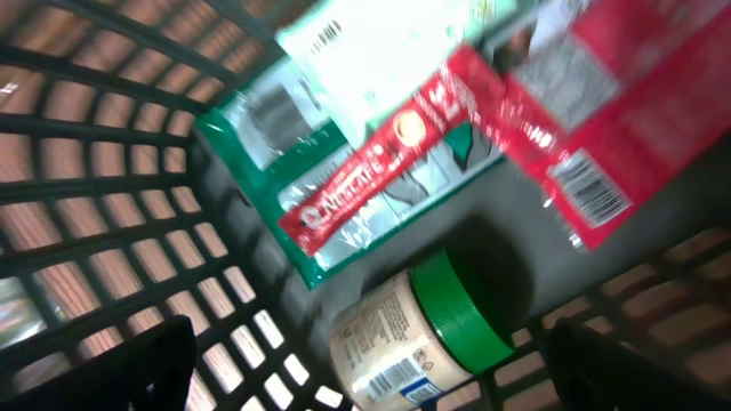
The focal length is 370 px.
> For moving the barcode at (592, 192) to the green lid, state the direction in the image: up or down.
down
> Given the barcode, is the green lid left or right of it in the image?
left
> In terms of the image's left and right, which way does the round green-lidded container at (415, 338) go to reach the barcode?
right
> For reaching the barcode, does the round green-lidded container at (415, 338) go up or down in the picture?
up
